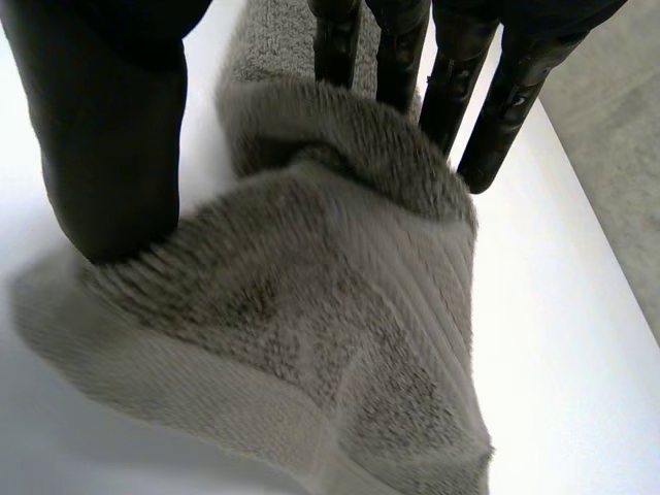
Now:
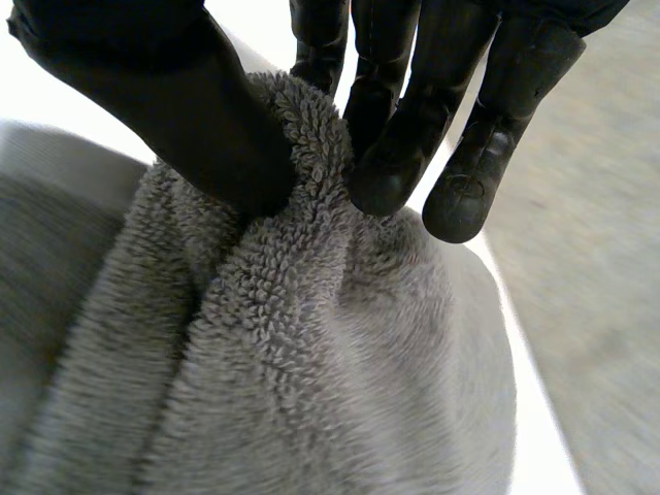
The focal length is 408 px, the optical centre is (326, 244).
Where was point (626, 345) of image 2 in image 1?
out of view
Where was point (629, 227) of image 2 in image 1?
out of view
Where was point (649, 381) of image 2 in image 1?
out of view
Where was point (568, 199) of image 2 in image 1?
out of view
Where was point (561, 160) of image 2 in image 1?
out of view
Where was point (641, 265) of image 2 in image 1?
out of view
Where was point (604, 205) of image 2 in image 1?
out of view
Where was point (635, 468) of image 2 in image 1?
out of view
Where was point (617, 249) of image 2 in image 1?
out of view
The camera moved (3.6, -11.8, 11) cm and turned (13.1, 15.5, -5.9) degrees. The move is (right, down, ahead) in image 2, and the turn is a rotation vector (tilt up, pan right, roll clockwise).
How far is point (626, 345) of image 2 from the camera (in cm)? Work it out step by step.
Match in image 1: out of view, so can't triangulate
Estimated depth ~ 51.9 cm
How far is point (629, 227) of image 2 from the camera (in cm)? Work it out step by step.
Match in image 1: out of view, so can't triangulate
Estimated depth ~ 55.1 cm
